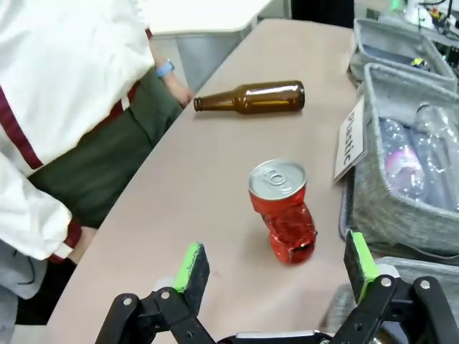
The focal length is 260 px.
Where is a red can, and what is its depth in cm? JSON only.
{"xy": [276, 180], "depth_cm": 21.8}
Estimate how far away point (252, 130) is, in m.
0.431
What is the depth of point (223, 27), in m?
0.792
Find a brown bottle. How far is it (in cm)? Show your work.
Position in the image: (280, 96)
Edge pixels: (193, 102), (304, 95)
Size in pixels = √((304 − 193)² + (102 − 95)²) = 111 px
Actual size ≈ 19.5 cm
Distance = focal length × actual size ÷ size in pixels = 260 × 19.5 ÷ 111 = 45.7 cm
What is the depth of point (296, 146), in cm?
39.7
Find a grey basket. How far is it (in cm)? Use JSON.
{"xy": [394, 39], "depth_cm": 56.0}
